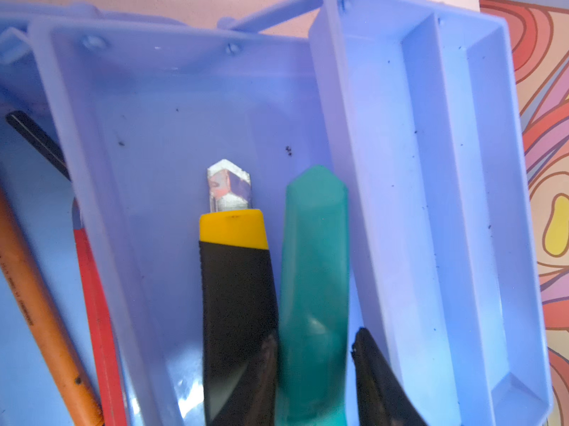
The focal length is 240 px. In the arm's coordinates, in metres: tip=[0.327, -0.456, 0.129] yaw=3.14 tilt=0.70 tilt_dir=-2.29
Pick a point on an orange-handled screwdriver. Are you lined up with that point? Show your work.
Orange-handled screwdriver: pixel (69, 383)
Going straight down, the gripper lands at: (312, 347)
Offset right in the image ≈ -0.101 m
Offset up in the image ≈ -0.041 m
Image right, in the arm's axes = (cos(yaw), sin(yaw)) = (cos(3.14), sin(3.14)) = (-1.000, 0.002)
Image up, in the arm's axes = (-sin(yaw), cos(yaw)) = (-0.002, -1.000)
Move = offset right × image right + offset up × image up = -0.101 × (-1.000, 0.002) + (-0.041) × (-0.002, -1.000) = (0.101, 0.041) m
Goal = tip + move = (0.327, -0.456) + (0.101, 0.041) = (0.428, -0.415) m
Distance to move = √(0.101² + 0.041²) = 0.109 m
Lined up (within 0.02 m)? 0.109 ≥ 0.02, so no
